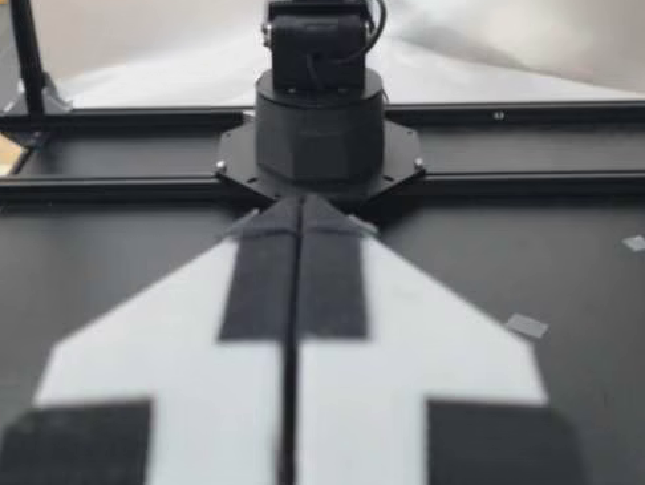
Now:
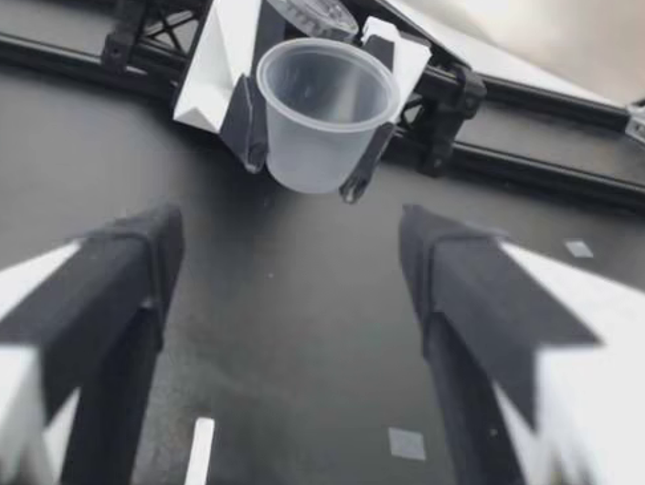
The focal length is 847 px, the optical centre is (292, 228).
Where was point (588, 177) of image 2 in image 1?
[634, 174]
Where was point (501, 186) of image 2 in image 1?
[555, 202]
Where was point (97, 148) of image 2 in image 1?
[194, 256]
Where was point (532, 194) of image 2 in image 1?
[586, 202]
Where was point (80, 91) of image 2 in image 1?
[169, 210]
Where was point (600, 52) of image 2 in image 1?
[626, 53]
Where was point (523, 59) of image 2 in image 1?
[557, 76]
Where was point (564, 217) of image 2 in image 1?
[620, 216]
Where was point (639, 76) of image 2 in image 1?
out of view
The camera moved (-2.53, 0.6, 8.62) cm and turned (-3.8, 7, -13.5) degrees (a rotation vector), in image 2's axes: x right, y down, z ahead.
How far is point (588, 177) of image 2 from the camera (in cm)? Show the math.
Same point in image 1: (634, 174)
Lens distortion: small
Without the rotation = (634, 174) rotated by (3.8, -7, 13.5) degrees = (530, 188)
Parallax in x = 530 − 588 = -58 px
Pixels from centre = 530 − 292 = 238 px
Depth = (focal length × move right − pixels from centre × move ahead) / parallax = (847 × (-2.53) − 238 × 8.62) / (-58) = (-2142.91 − 2051.56) / (-58) = -4194.47 / (-58) = 72.3 cm
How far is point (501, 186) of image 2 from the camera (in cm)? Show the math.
Same point in image 1: (555, 202)
Lens distortion: small
Without the rotation = (555, 202) rotated by (3.8, -7, 13.5) degrees = (452, 196)
Parallax in x = 452 − 501 = -49 px
Pixels from centre = 452 − 292 = 160 px
Depth = (focal length × move right − pixels from centre × move ahead) / parallax = (847 × (-2.53) − 160 × 8.62) / (-49) = (-2142.91 − 1379.2) / (-49) = -3522.11 / (-49) = 71.9 cm
